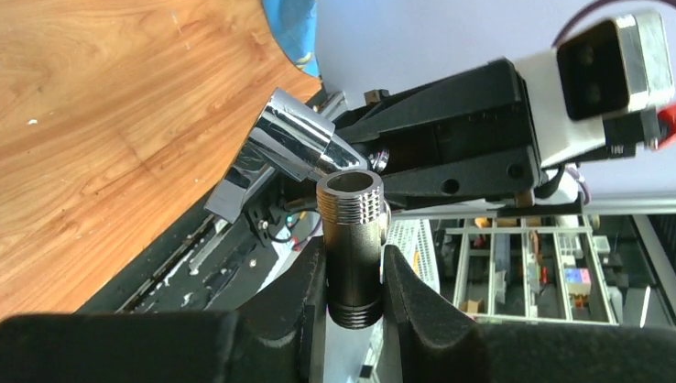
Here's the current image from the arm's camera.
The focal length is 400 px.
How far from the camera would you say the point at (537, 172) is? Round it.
0.19 metres
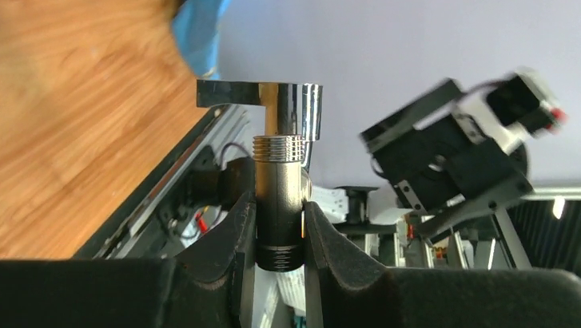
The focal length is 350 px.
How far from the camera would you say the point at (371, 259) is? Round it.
0.08 metres
